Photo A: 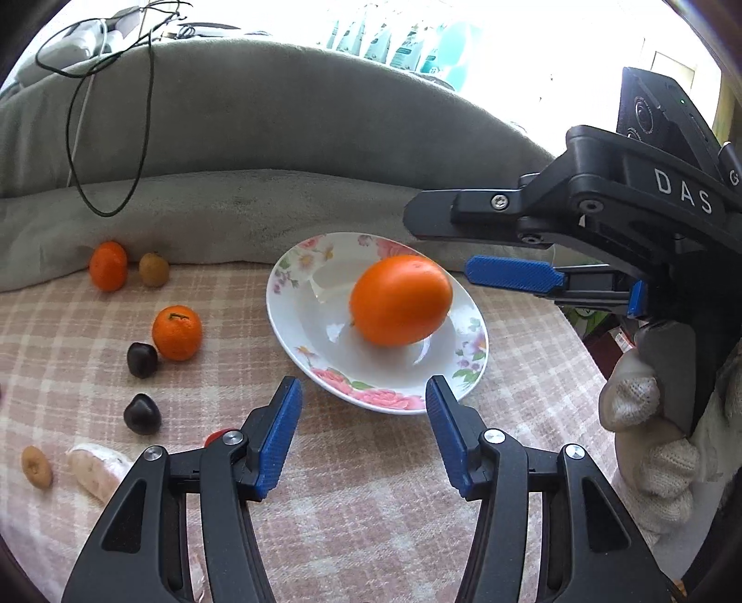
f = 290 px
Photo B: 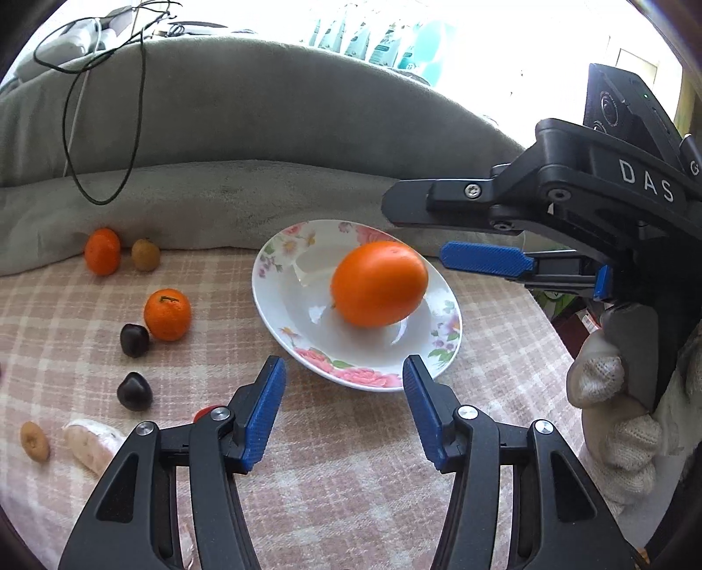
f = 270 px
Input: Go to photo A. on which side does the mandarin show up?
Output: left
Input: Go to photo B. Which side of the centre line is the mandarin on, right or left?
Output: left
